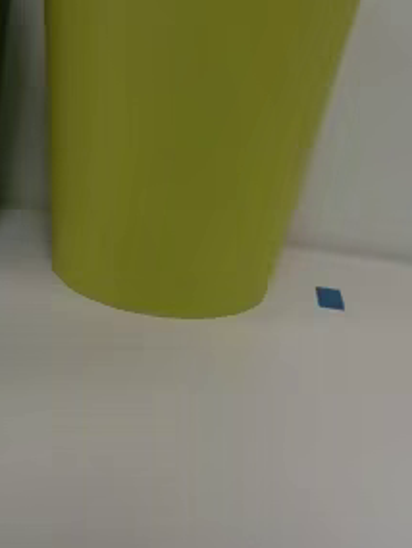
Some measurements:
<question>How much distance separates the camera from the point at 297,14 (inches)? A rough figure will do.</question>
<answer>17</answer>
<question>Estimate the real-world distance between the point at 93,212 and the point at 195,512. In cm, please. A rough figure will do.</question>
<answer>22</answer>
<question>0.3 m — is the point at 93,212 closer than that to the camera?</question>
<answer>no</answer>
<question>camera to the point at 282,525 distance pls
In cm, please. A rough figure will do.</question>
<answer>32</answer>
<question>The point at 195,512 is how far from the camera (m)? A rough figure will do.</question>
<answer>0.32</answer>
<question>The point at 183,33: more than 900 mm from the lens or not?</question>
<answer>no</answer>
